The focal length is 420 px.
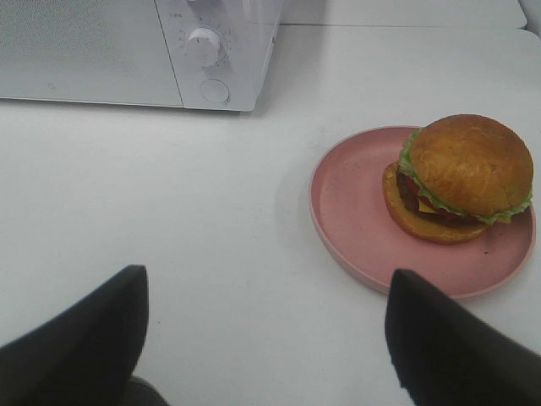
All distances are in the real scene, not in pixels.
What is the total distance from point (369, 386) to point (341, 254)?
0.109 metres

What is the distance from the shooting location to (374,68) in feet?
1.961

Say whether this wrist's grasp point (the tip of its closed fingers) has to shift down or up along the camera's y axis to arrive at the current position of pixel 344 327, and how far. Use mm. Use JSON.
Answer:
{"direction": "down", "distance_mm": 88}

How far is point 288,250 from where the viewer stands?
41.3cm

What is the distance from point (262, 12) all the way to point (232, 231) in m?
0.281

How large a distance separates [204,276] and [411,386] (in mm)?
313

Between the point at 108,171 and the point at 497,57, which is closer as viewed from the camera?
the point at 108,171

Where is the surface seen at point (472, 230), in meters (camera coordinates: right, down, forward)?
(0.183, 0.039, 0.387)

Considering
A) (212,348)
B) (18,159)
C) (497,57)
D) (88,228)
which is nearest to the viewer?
(212,348)

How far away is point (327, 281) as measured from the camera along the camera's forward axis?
390mm

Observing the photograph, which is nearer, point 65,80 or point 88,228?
point 88,228

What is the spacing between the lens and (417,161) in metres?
0.378

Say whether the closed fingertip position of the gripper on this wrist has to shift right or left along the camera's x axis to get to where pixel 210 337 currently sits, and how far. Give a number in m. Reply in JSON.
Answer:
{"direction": "left", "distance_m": 0.051}

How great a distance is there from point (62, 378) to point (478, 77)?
620mm

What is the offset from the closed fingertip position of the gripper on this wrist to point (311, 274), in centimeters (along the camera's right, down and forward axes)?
(3.8, 5.0, 27.5)

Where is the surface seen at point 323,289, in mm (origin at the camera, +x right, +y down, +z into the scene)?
(48, 93, 385)

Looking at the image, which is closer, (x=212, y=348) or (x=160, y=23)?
(x=212, y=348)

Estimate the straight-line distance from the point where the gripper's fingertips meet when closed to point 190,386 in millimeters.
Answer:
261

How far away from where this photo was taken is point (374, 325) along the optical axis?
0.362m

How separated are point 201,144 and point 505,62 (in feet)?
1.420

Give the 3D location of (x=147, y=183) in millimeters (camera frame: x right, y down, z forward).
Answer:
(-141, -5, 483)

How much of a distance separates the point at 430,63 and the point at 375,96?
11.1 cm

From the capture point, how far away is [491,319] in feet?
1.180

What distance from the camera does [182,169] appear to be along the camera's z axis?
494 mm

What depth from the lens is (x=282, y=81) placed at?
59.0 centimetres

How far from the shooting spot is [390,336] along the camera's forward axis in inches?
4.65

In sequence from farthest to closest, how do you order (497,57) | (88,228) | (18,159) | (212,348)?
1. (497,57)
2. (18,159)
3. (88,228)
4. (212,348)
